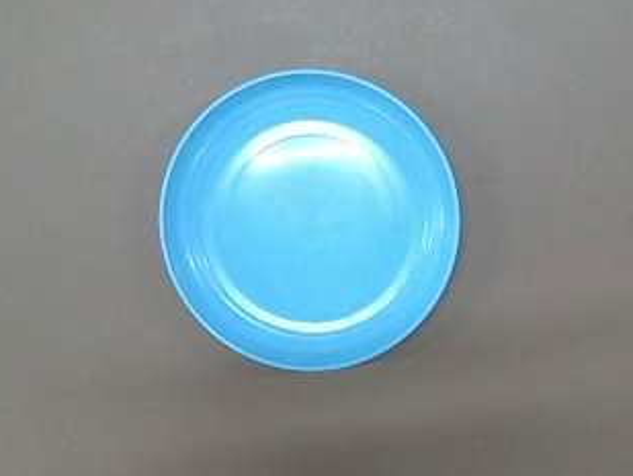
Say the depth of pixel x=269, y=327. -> 21.4 in
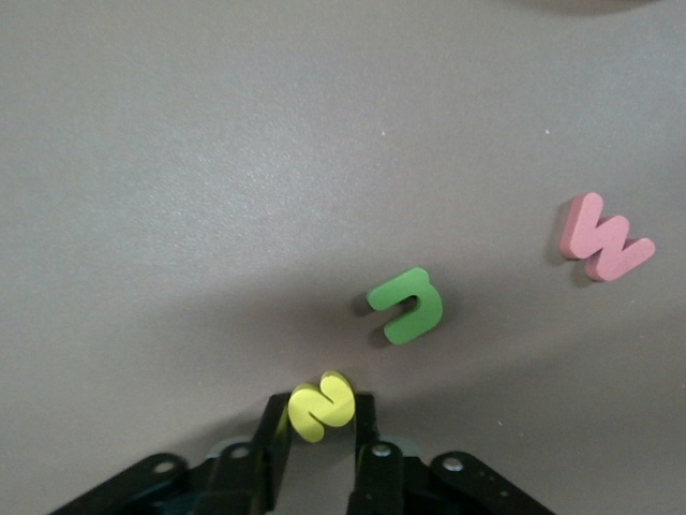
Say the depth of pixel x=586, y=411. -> 6.5 in
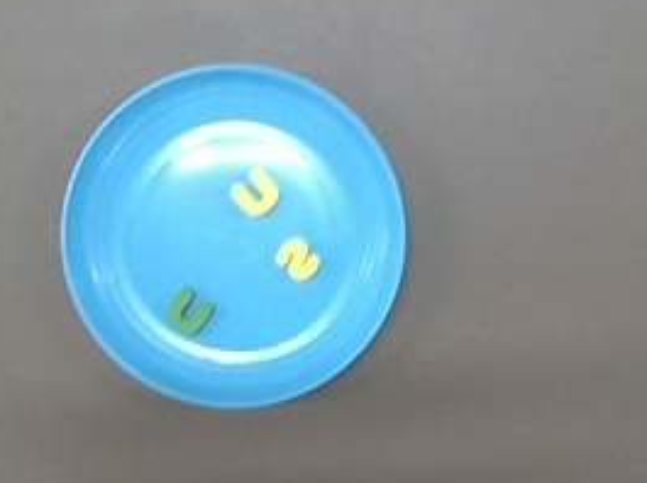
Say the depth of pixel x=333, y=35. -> 22.0 in
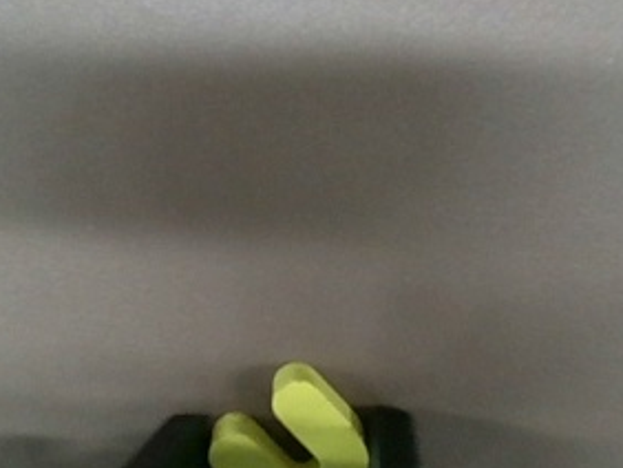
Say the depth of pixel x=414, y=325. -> 6.0 in
